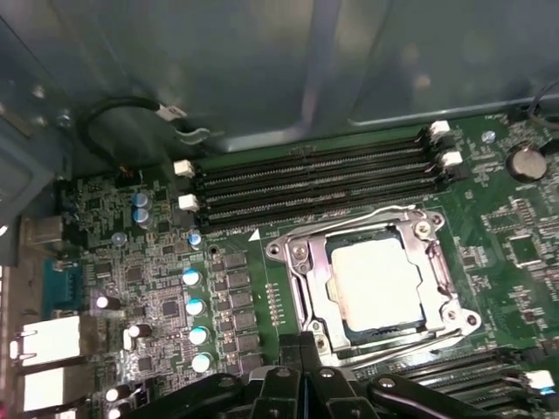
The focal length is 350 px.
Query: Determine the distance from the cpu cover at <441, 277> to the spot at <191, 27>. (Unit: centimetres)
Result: 16.5 centimetres.
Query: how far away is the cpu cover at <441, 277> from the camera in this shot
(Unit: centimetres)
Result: 18.1 centimetres.
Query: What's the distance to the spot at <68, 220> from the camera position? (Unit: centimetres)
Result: 18.6 centimetres.
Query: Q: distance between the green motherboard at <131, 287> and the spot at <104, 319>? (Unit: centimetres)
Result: 2.0 centimetres.
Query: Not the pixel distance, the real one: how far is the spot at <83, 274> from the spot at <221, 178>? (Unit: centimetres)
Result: 8.9 centimetres.
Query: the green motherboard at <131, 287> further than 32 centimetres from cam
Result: No.
